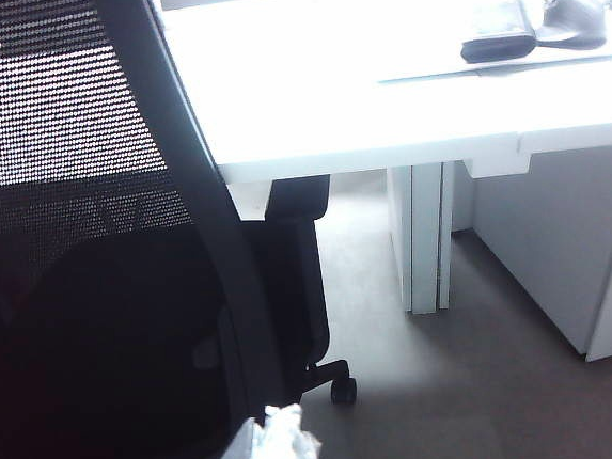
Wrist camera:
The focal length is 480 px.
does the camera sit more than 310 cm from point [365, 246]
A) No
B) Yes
A
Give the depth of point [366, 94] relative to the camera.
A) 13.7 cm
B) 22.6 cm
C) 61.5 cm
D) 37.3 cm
C
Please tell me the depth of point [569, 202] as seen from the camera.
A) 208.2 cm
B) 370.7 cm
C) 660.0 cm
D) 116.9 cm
D
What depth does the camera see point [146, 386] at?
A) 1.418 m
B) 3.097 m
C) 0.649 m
C
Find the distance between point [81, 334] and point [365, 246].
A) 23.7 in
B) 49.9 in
B
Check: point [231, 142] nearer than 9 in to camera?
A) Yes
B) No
B
